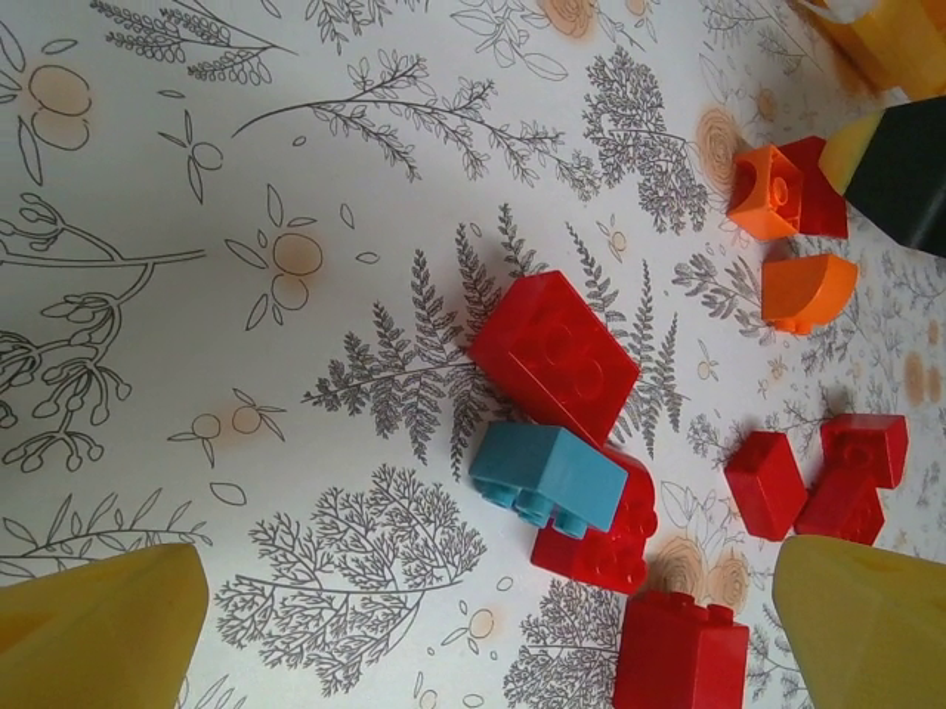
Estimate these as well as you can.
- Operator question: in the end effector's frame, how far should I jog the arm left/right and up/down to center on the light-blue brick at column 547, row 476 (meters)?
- Right by 0.016 m and down by 0.024 m
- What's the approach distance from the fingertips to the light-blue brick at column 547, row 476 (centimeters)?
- 5.4 cm
